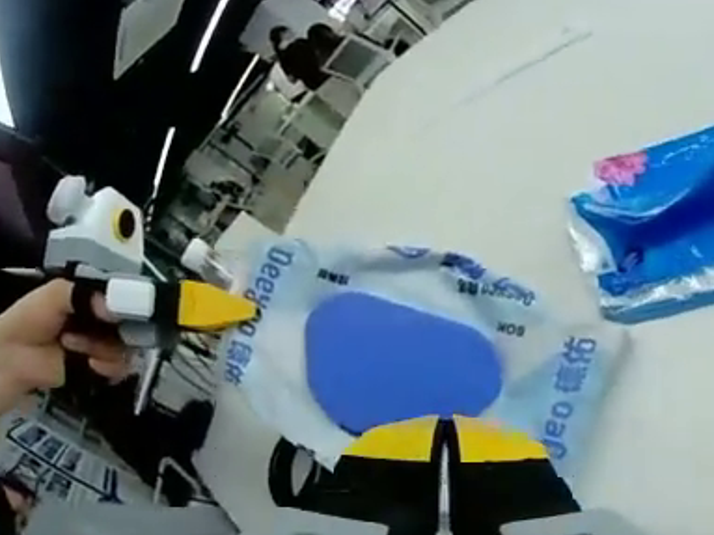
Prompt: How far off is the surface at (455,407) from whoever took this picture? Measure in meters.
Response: 0.186

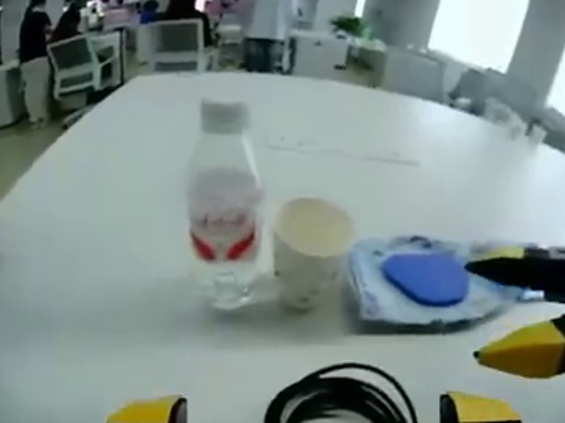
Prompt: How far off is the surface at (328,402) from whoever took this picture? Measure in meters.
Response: 0.199

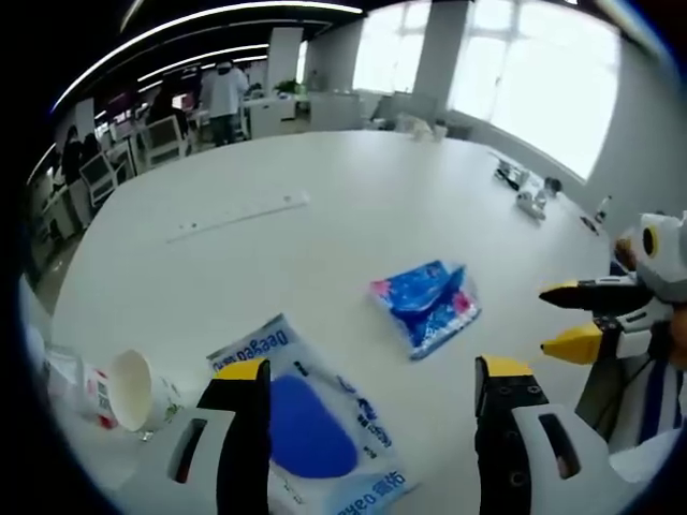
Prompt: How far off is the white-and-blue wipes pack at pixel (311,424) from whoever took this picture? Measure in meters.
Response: 0.164

